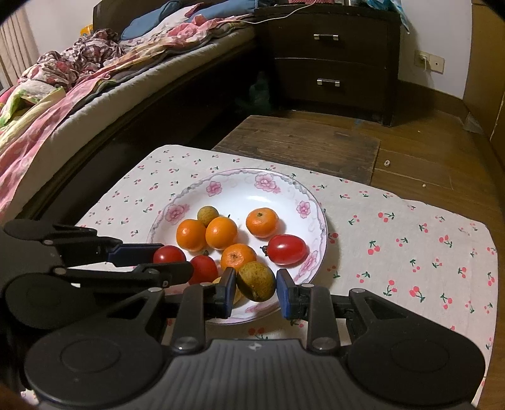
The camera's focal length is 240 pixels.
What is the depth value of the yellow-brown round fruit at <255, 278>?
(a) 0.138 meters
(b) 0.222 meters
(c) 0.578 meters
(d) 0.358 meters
(a) 0.138 meters
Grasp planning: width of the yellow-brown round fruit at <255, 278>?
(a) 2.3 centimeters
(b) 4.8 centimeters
(a) 2.3 centimeters
